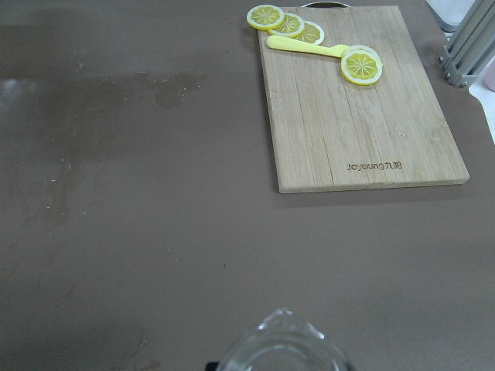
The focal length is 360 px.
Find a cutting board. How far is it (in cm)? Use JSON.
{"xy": [344, 135], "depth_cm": 46.4}
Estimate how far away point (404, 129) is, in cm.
47.4
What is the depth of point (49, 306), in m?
0.364
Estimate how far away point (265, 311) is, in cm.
37.4
